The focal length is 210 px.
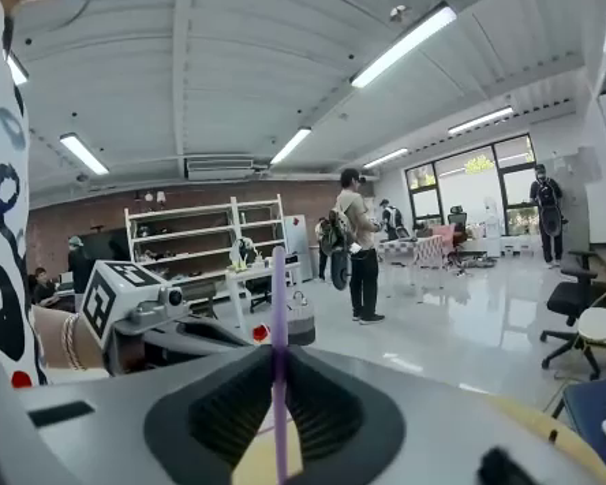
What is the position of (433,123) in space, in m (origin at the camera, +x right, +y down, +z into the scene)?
(2.530, -2.242, 3.332)

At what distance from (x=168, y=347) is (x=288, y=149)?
3666 mm

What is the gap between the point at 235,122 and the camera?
111.03 inches

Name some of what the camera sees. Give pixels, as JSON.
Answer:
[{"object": "thin purple straw", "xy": [279, 347]}]

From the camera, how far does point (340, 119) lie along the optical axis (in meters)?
3.293

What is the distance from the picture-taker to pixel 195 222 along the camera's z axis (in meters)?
3.996

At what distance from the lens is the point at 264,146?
3878 mm

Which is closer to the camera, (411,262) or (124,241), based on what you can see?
(411,262)

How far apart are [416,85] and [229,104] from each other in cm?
270.6

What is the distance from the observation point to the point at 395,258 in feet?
9.175

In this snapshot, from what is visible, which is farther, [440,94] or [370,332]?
[440,94]

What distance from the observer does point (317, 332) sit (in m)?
2.416

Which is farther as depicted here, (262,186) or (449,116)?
(262,186)

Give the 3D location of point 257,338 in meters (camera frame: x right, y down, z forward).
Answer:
(-0.458, 0.991, 1.969)

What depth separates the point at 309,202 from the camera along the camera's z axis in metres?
5.322

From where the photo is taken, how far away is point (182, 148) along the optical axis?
280.3 centimetres

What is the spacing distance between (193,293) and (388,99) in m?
3.894

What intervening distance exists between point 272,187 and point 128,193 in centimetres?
326.3
